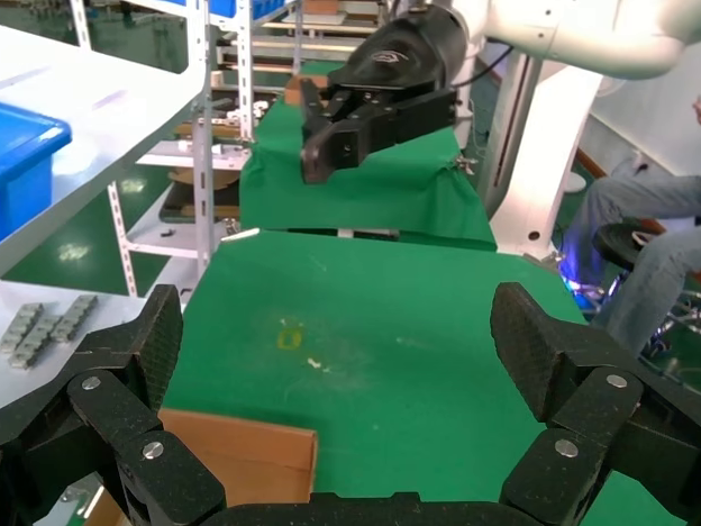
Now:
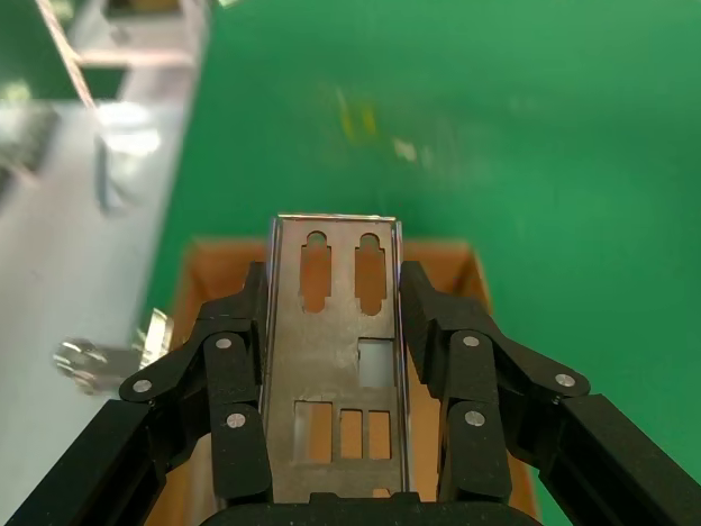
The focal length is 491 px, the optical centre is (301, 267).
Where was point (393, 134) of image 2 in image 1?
[309, 353]
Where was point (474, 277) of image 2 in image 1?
[313, 455]
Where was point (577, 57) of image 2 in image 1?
[457, 312]
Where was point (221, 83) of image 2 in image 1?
[207, 301]
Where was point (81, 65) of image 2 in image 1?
[132, 251]
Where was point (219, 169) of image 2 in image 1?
[187, 360]
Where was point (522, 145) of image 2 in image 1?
[396, 370]
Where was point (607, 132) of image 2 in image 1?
[459, 368]
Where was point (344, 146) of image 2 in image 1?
[273, 356]
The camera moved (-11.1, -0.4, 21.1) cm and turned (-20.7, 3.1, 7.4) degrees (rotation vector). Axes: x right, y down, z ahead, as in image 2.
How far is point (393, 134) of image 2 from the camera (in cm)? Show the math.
In image 1: (309, 353)
Lens distortion: small
Corrected for the turn = (309, 353) rotated by (20.7, -3.1, -7.4) degrees = (282, 174)
Shift in x = 282 - 393 = -111 px
Pixels from centre = 282 - 301 = -19 px
Depth = (focal length * move right - pixels from centre * move ahead) / shift = (491 * (-11.1) - (-19) * 21.1) / (-111) = (-5450.1 - (-400.9)) / (-111) = -5049.2 / (-111) = 45.5 cm
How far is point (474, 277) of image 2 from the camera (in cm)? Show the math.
In image 1: (313, 455)
Lens distortion: small
Corrected for the turn = (313, 455) rotated by (20.7, -3.1, -7.4) degrees = (298, 268)
Shift in x = 298 - 474 = -176 px
Pixels from centre = 298 - 301 = -3 px
Depth = (focal length * move right - pixels from centre * move ahead) / shift = (491 * (-11.1) - (-3) * 21.1) / (-176) = (-5450.1 - (-63.3)) / (-176) = -5386.8 / (-176) = 30.6 cm
